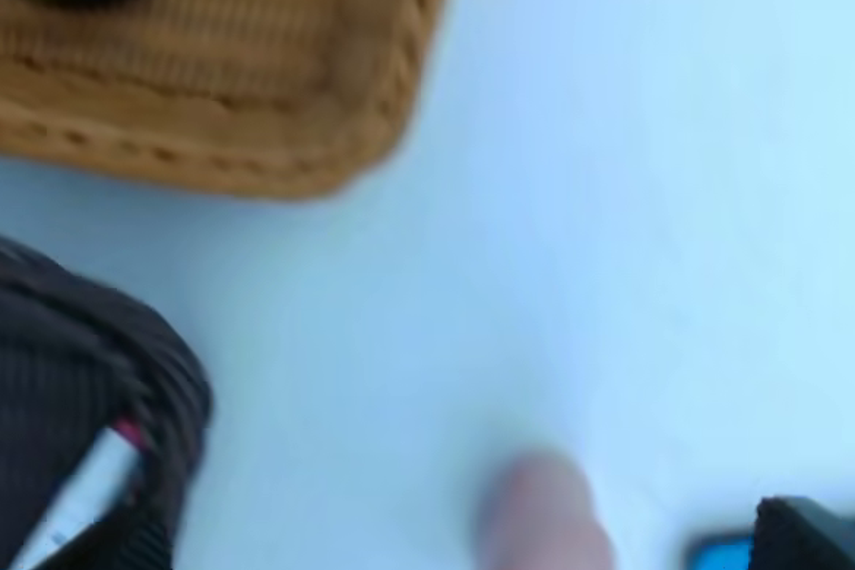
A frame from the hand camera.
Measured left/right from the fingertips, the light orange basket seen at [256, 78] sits 5.9 cm left.
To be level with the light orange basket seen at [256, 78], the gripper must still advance 20.0 cm.
